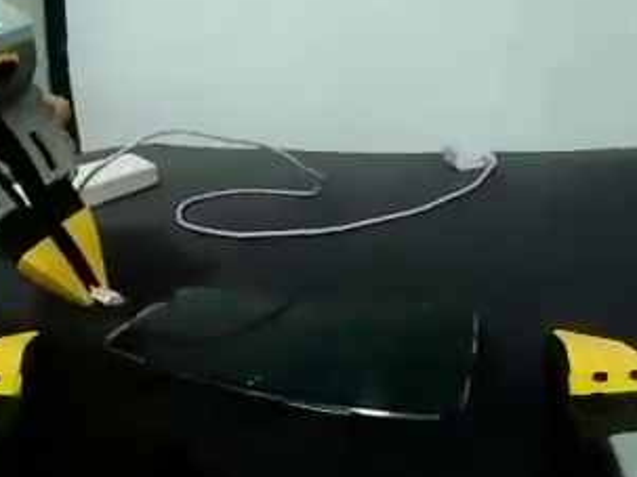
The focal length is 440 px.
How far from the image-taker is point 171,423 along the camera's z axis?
0.497ft

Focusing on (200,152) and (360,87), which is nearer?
(360,87)

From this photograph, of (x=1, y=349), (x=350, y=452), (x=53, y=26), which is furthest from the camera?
(x=53, y=26)

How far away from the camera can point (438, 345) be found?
0.591 feet

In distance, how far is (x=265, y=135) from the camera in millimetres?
715

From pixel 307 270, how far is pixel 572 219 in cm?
19.4

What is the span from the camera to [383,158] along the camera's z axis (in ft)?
1.884

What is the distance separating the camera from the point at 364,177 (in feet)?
1.597

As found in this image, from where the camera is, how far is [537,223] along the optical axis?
11.65 inches

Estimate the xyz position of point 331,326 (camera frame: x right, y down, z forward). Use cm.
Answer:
(0.6, 4.2, 20.7)

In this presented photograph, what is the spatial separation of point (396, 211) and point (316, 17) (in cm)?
37.8

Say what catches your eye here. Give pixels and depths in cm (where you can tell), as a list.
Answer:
- cable (335, 230)
- phone (305, 351): 19.0 cm
- white power strip (112, 177): 47.0 cm

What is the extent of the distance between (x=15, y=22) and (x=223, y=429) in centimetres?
19.8

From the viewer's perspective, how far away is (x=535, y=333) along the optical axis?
180 millimetres

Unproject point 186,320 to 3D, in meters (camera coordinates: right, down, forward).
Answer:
(-0.068, 0.045, 0.223)

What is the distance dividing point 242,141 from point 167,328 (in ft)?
1.856

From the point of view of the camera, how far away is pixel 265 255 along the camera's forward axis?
0.993ft

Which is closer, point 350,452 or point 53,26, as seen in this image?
point 350,452
